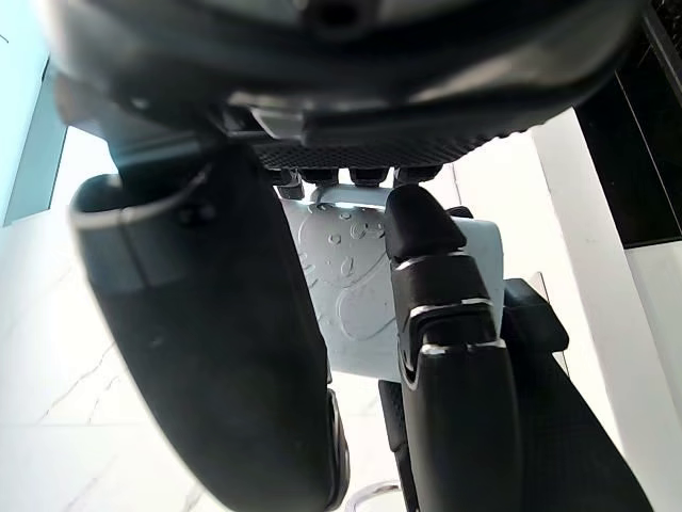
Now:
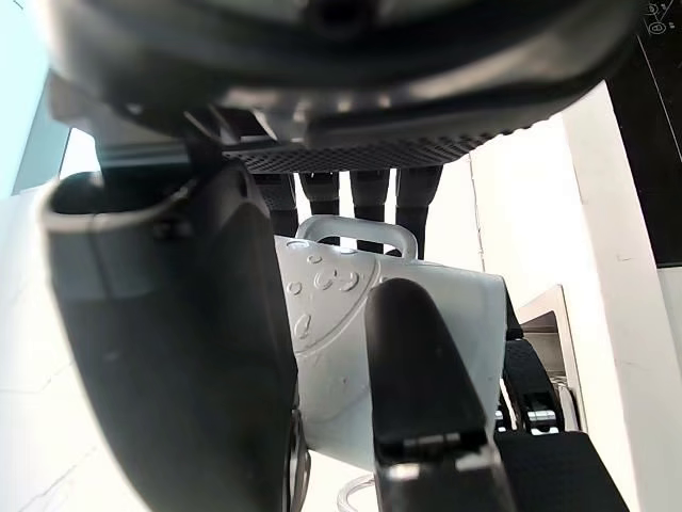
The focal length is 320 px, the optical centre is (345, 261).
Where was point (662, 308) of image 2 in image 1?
[630, 283]
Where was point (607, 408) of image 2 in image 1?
[590, 382]
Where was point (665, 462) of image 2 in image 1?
[647, 426]
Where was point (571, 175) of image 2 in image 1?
[539, 169]
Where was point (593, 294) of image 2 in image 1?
[567, 277]
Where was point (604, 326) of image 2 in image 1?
[579, 305]
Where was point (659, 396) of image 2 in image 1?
[634, 364]
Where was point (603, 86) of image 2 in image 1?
hidden
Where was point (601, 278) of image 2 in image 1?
[573, 261]
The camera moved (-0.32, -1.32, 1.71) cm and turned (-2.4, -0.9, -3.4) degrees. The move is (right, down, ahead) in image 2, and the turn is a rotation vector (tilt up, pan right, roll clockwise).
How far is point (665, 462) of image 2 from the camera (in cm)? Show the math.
Same point in image 1: (647, 426)
Lens distortion: too large to triangulate
Depth ≈ 19.9 cm
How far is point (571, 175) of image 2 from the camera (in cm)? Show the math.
Same point in image 1: (539, 169)
Lens distortion: small
Without the rotation = (539, 169) rotated by (2.4, 0.9, 3.4) degrees = (554, 165)
Shift in x = 554 - 571 = -17 px
Pixels from centre = 554 - 345 = 209 px
Depth = (focal length * move right - pixels from centre * move ahead) / shift = (320 * (-0.32) - 209 * 1.71) / (-17) = (-102.4 - 357.39) / (-17) = -459.79 / (-17) = 27.0 cm
